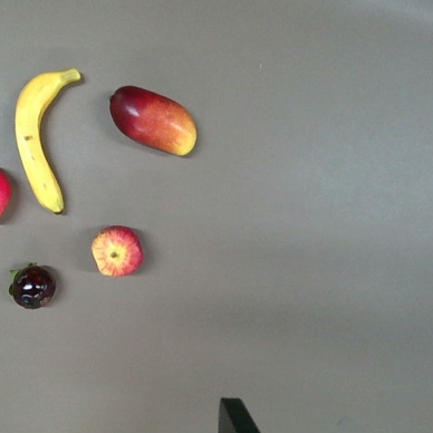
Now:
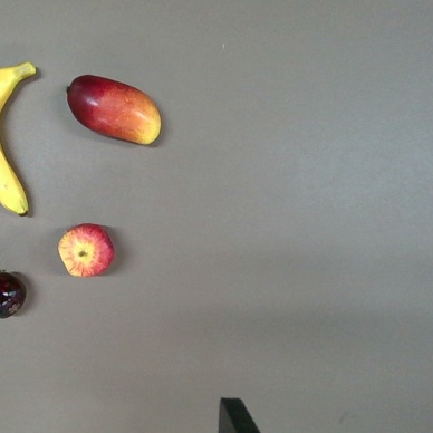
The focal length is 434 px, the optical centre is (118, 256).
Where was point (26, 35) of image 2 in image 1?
[73, 41]
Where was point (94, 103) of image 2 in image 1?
[136, 113]
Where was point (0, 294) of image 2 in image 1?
[33, 286]
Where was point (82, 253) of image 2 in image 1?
[113, 255]
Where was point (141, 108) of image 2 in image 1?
[179, 122]
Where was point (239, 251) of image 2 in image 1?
[259, 261]
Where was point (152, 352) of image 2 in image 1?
[170, 349]
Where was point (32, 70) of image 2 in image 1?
[78, 77]
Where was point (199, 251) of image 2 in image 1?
[221, 259]
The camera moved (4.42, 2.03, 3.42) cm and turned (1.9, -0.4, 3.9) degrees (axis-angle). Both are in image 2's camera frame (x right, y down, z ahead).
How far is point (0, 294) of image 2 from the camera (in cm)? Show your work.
In image 1: (33, 286)
Lens distortion: small
Corrected for the turn = (33, 286) rotated by (-1.9, 0.4, -3.9) degrees = (39, 306)
Disparity in x = 39 - 0 = 39 px
Pixels from centre = 39 - 118 = -79 px
Depth = (focal length * move right - pixels from centre * move ahead) / disparity = (434 * 4.42 - (-79) * 3.42) / 39 = (1918.28 - (-270.18)) / 39 = 2188.46 / 39 = 56.1 cm
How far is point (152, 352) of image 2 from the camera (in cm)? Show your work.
In image 1: (170, 349)
Lens distortion: small
Corrected for the turn = (170, 349) rotated by (-1.9, 0.4, -3.9) degrees = (180, 360)
Disparity in x = 180 - 152 = 28 px
Pixels from centre = 180 - 118 = 62 px
Depth = (focal length * move right - pixels from centre * move ahead) / disparity = (434 * 4.42 - 62 * 3.42) / 28 = (1918.28 - 212.04) / 28 = 1706.24 / 28 = 60.9 cm
